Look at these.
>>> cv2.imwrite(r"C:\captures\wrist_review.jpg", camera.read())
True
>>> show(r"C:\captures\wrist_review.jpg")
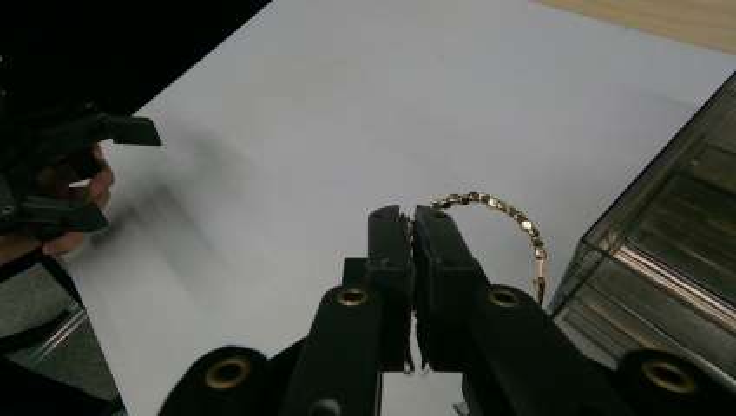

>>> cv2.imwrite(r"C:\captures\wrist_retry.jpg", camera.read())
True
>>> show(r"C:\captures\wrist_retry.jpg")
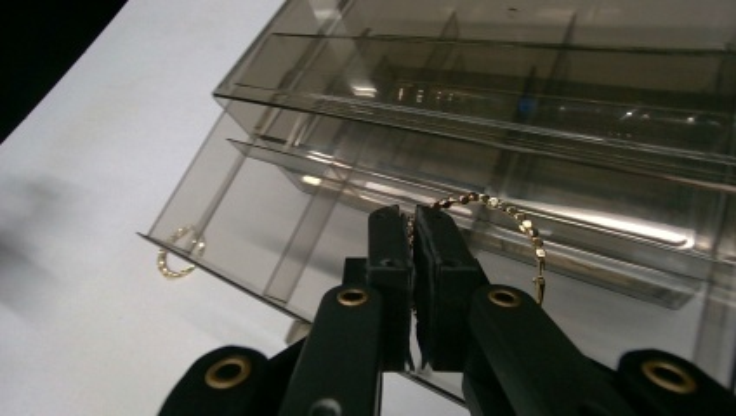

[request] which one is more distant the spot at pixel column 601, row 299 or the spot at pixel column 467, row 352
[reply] spot at pixel column 601, row 299
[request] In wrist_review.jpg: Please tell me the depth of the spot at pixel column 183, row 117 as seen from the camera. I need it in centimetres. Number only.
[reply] 45.2
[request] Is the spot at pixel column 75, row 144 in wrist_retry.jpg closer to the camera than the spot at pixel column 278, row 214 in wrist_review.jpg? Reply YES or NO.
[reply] NO
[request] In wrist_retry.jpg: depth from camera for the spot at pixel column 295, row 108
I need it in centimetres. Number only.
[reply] 17.4
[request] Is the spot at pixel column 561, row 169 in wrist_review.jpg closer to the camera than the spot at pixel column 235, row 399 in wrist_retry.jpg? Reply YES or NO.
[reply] NO
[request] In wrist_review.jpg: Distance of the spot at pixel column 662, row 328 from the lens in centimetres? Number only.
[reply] 15.5
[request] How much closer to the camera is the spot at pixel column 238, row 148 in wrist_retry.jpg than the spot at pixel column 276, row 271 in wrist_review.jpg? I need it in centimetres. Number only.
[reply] 9.3
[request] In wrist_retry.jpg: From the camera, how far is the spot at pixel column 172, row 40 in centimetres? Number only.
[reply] 48.0
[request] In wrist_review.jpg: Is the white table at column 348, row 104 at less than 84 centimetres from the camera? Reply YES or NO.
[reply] YES
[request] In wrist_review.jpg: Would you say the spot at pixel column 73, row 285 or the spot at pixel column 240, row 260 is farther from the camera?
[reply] spot at pixel column 73, row 285
